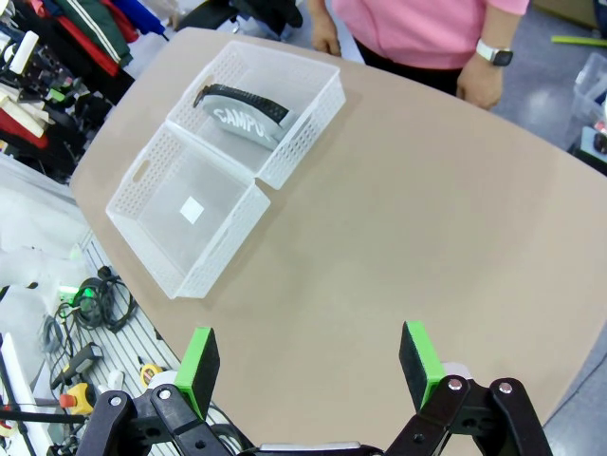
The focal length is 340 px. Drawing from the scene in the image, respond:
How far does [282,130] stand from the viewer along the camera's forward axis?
0.517 meters

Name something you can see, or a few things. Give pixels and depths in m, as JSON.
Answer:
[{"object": "pouch", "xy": [245, 113], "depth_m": 0.532}]

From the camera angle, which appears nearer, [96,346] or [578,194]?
[578,194]

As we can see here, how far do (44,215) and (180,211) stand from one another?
1.706 meters

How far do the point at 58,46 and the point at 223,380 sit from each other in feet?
5.847

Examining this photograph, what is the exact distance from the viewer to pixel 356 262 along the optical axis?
460mm

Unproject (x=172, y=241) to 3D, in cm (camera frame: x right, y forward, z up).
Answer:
(-24.2, 60.3, -1.2)

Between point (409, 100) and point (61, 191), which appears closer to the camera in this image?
point (409, 100)

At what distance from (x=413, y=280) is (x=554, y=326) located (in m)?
0.195

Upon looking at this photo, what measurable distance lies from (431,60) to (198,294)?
0.600 metres

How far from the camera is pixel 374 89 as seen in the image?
0.533 m

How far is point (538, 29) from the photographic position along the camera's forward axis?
4.457 feet

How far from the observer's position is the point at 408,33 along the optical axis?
1.746 ft

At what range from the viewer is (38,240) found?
5.524ft

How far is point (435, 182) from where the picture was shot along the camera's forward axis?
447 millimetres

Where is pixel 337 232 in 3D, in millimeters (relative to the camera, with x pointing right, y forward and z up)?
(47, 483, 4)

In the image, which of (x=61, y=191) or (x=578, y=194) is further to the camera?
(x=61, y=191)

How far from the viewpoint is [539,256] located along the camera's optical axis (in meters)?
0.363
